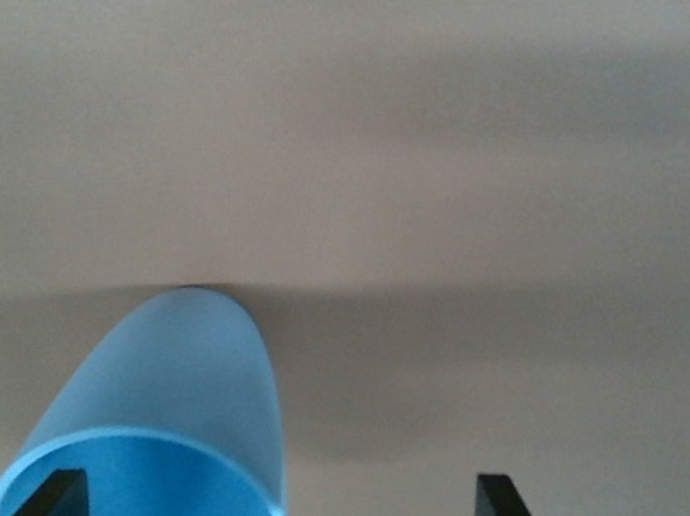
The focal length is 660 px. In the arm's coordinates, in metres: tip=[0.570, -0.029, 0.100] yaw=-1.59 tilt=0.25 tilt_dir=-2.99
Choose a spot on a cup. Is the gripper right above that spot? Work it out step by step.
Cup: pixel (166, 416)
Going straight down, the gripper lands at: (290, 307)
Error right in the image ≈ -0.030 m
Error up in the image ≈ 0.016 m (measured parallel to the ground, though from here the point appears below the landing spot)
Image right, in the arm's axes = (cos(yaw), sin(yaw)) = (cos(-1.59), sin(-1.59)) = (-0.019, -1.000)
Image up, in the arm's axes = (-sin(yaw), cos(yaw)) = (1.000, -0.019)
Move = error right * image right + error up * image up = -0.030 * (-0.019, -1.000) + 0.016 * (1.000, -0.019) = (0.017, 0.030) m
Goal = tip + move = (0.570, -0.029) + (0.017, 0.030) = (0.587, 0.001) m
Length of the move = sqrt(0.017^2 + 0.030^2) = 0.034 m
Lined up (within 0.02 m)? 0.034 >= 0.02, so no
